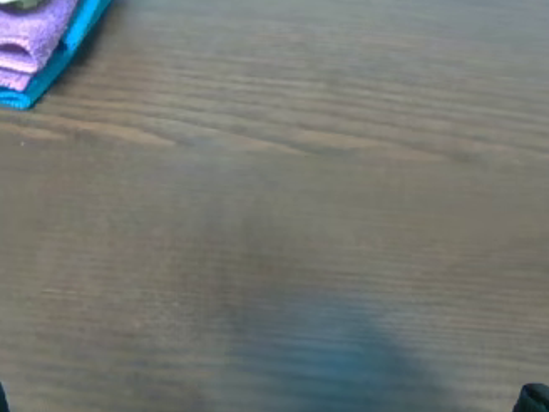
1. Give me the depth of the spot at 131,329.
About 232 mm.
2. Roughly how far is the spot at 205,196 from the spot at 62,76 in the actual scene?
It's about 136 mm.
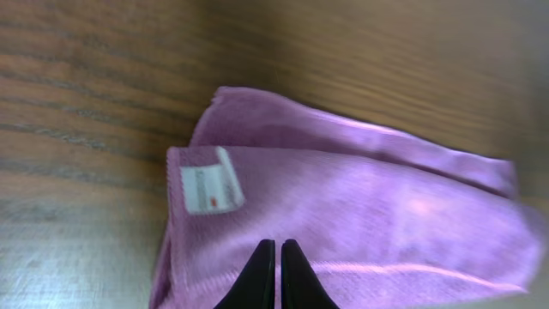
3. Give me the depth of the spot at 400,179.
About 187 mm.
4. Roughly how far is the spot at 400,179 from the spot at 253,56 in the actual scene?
It's about 124 mm.
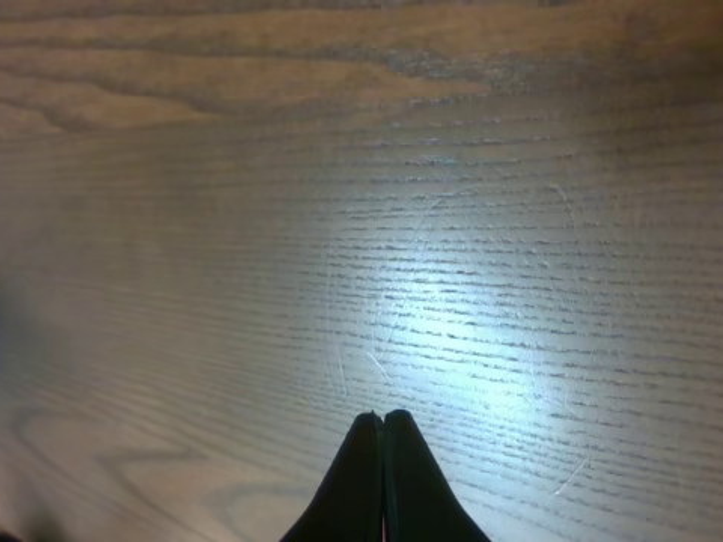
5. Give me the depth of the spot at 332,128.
About 167 mm.
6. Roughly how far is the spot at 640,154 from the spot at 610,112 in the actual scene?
It's about 14 mm.
